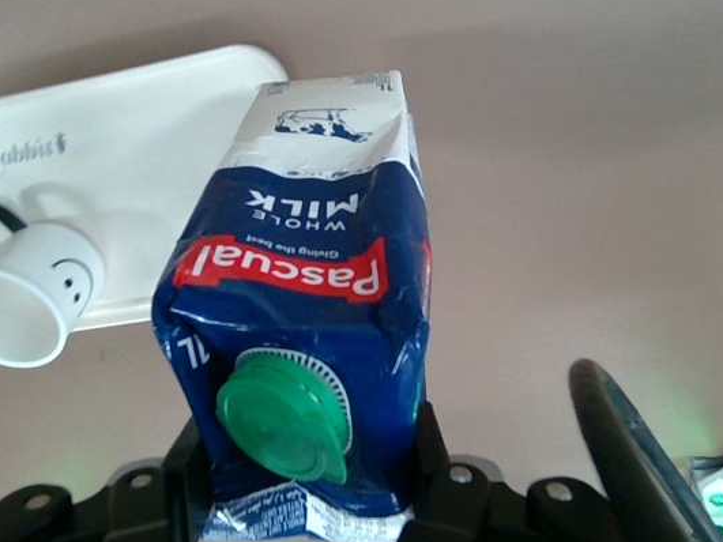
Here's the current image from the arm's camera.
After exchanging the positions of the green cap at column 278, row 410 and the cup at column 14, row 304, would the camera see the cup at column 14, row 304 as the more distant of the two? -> no
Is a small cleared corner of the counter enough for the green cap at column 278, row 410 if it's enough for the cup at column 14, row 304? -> yes
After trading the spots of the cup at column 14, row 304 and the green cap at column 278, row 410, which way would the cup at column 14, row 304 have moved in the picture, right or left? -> right
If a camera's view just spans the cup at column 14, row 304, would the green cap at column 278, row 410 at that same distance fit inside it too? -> yes
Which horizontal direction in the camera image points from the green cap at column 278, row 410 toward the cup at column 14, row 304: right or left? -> left
